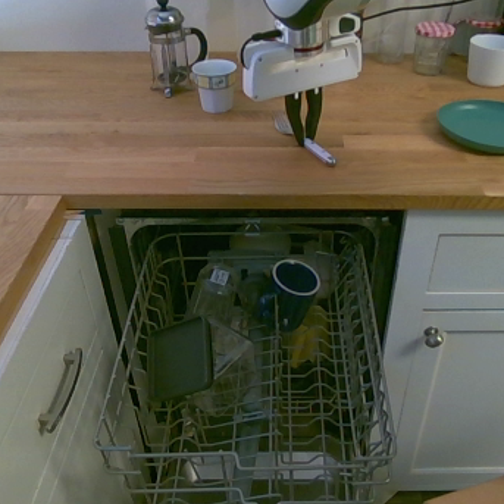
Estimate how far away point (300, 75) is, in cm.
90.4
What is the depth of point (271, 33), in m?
0.861
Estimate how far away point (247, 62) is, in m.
0.868
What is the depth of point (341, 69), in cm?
93.2
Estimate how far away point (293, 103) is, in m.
0.932
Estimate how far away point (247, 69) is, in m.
0.873
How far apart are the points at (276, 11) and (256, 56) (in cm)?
13.2
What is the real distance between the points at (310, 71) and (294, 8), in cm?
20.2
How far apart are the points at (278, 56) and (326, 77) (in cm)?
9.7
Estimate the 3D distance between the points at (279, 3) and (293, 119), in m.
0.251
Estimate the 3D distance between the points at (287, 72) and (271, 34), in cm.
6.1
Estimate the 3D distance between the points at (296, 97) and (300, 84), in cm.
2.4
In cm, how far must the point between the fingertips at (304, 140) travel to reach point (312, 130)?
2.3
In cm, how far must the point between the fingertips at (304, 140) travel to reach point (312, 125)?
3.0
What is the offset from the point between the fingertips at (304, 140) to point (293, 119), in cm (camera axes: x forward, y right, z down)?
-4.5, -2.1, -2.5
